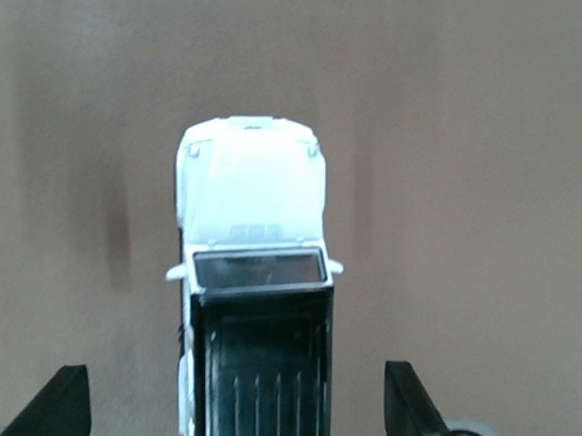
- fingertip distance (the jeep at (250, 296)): 3.6 cm
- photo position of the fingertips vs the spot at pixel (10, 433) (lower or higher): higher
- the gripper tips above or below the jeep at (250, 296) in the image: below
